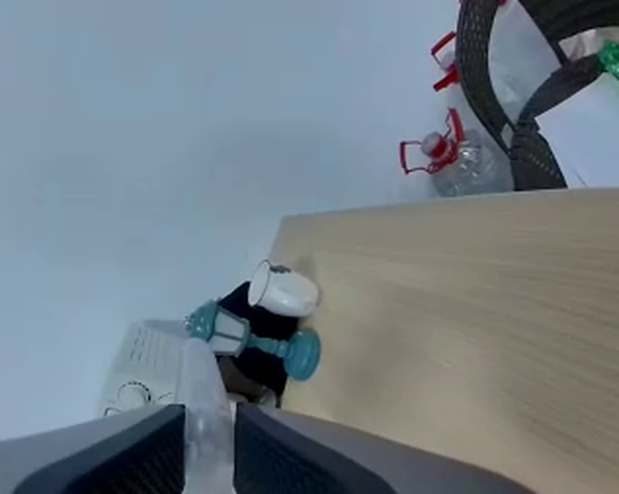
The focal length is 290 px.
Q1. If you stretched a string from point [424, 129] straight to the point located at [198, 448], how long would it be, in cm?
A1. Around 97.6 centimeters, point to point.

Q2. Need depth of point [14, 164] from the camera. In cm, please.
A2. It's about 46.5 centimeters away.

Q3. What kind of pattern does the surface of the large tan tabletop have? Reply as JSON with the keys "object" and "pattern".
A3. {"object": "tabletop", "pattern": "wood grain"}

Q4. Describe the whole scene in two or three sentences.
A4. A pale wooden surface sits against a plain whitish-blue background, with a white cup and a teal lantern-shaped ornament lying together near its edge on something black. Clear plastic bottles with red handles stand beside a dark woven item in the upper right. Dark gripper fingers reach in from the bottom, next to a white device with a dial.

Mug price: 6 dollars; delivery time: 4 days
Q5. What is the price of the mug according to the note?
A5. 6 dollars

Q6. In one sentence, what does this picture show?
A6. A robot or hand-held gripper's view of a light wooden surface with a white cup and a teal lantern-like ornament at its edge, and clear bottles with red handles beyond it.

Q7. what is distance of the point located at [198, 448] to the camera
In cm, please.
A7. Estimated at 9.0 centimeters.

